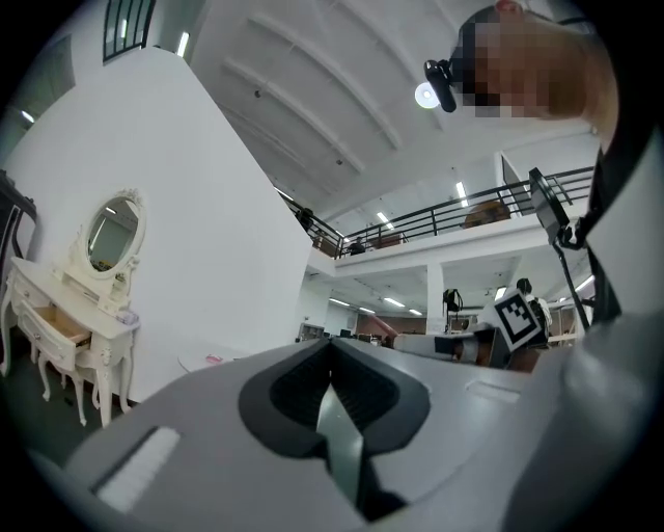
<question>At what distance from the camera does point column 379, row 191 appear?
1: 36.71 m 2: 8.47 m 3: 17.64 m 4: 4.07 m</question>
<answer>4</answer>
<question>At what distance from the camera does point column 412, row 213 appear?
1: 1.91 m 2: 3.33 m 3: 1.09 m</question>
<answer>2</answer>
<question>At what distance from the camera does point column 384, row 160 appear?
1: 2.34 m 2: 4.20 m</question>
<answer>2</answer>
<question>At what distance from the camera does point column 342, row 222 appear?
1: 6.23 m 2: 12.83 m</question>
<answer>1</answer>
